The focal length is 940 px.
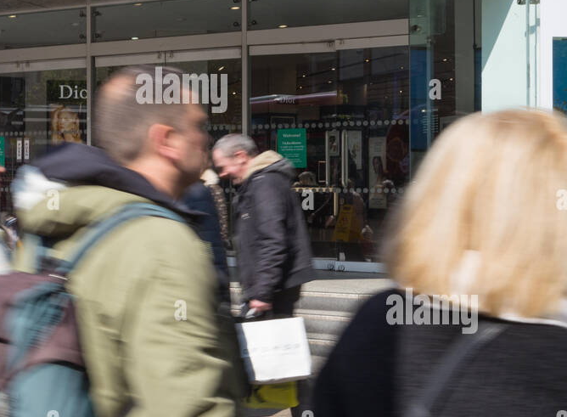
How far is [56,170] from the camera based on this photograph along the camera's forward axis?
6.58ft

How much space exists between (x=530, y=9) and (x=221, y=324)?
247 inches

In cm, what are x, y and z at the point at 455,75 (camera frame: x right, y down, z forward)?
(149, -117, 837)

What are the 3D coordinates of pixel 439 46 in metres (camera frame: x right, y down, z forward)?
(1.38, -1.44, 8.47)

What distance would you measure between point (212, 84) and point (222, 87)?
13 cm

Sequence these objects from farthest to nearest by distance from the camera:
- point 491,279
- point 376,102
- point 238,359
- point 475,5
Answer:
point 376,102, point 475,5, point 238,359, point 491,279

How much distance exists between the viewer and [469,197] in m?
1.69

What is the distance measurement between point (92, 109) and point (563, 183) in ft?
35.1

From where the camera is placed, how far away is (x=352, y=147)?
35.0ft

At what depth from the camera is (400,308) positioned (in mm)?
1717

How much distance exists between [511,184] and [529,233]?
9 centimetres

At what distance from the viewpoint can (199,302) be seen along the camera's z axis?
182cm

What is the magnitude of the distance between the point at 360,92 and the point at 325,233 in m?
1.66

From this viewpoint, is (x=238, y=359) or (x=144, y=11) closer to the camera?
(x=238, y=359)

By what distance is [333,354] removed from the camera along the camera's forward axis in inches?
71.4

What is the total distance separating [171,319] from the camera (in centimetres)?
179

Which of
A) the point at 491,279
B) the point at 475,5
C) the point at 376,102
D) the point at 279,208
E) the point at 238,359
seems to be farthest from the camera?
the point at 376,102

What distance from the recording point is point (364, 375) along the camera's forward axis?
1715mm

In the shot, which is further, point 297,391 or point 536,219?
point 297,391

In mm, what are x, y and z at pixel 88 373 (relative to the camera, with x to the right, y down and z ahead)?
(-381, 322, 1847)

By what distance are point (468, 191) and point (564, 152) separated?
0.65 ft

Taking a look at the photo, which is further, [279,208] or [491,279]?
[279,208]

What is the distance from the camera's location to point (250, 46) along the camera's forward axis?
11075 mm
